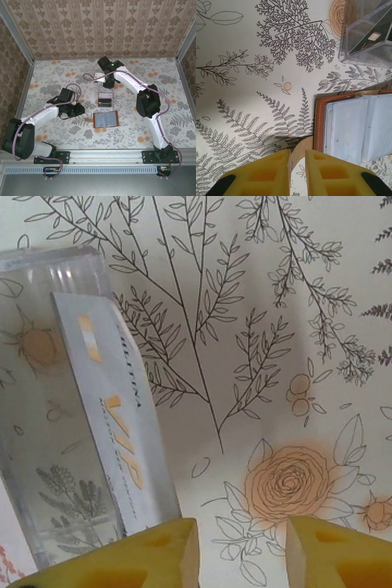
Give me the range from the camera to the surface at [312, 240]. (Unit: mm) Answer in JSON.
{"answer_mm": 158}
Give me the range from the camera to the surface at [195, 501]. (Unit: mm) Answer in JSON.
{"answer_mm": 186}
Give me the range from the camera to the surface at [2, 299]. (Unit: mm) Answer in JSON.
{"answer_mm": 146}
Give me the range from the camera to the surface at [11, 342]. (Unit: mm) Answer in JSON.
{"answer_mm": 151}
